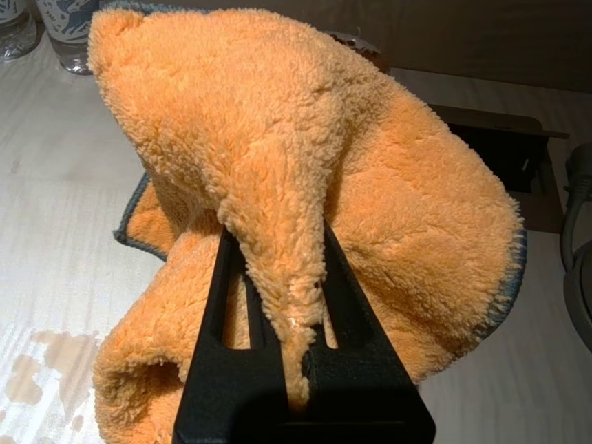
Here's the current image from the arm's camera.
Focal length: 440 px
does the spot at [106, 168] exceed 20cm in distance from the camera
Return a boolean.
true
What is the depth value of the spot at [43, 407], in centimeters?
27.7cm
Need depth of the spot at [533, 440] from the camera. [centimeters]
31.4cm
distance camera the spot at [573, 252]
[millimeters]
391mm
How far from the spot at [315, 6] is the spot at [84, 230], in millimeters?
304mm
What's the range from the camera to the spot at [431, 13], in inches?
17.3in
